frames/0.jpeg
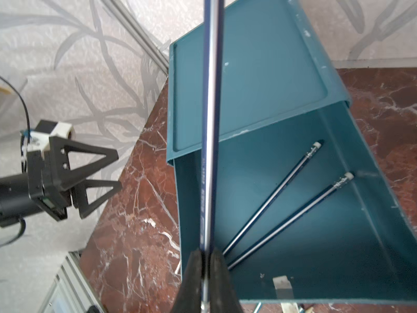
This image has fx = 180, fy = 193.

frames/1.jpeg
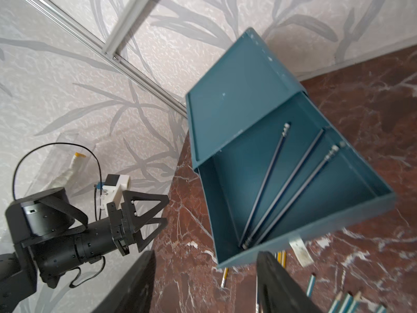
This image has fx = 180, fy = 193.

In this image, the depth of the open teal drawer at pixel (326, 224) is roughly 16.7 centimeters.
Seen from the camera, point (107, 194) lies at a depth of 34.7 centimeters.
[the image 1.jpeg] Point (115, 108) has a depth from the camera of 65.4 centimeters.
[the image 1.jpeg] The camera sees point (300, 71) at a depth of 50.0 centimeters.
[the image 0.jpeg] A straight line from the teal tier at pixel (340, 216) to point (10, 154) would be 68.8 centimeters long.
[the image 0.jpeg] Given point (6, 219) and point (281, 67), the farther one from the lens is point (6, 219).
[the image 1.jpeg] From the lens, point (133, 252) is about 68.4 centimeters away.
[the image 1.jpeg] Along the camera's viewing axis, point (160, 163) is 77.3 centimeters out.
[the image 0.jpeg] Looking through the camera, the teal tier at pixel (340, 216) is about 17.8 centimeters away.
